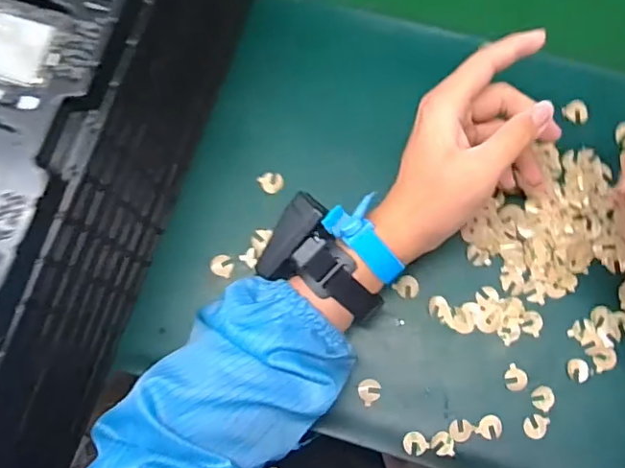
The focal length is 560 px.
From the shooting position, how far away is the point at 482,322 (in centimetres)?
43.1

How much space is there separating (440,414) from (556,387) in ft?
0.303

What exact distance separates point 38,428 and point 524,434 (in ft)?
1.186

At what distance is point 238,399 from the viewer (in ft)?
1.213

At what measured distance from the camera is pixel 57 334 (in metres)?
0.395

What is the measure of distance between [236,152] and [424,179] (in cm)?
18.9

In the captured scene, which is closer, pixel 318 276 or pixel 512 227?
pixel 318 276

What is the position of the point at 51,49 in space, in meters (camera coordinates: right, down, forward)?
(-0.160, -0.111, 0.380)

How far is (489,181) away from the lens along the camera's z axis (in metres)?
0.369

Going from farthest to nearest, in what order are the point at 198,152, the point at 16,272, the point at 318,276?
the point at 198,152
the point at 318,276
the point at 16,272

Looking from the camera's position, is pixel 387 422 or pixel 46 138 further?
pixel 387 422

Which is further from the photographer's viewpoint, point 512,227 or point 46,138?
point 512,227

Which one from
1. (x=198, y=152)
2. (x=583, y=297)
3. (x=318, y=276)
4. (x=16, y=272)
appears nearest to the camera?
(x=16, y=272)

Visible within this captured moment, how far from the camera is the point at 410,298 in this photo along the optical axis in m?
0.444

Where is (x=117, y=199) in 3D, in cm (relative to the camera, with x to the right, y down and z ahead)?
(-14.0, -2.2, 42.5)

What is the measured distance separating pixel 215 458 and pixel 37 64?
276 mm

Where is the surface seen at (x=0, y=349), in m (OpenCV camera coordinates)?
(-0.186, 0.071, 0.344)

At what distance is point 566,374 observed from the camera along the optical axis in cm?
41.3

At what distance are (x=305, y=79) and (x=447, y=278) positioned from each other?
212 millimetres

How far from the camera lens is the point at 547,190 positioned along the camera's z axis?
17.80 inches

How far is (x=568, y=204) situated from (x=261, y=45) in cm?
29.2

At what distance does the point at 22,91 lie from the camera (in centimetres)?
37.9

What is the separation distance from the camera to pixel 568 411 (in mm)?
404
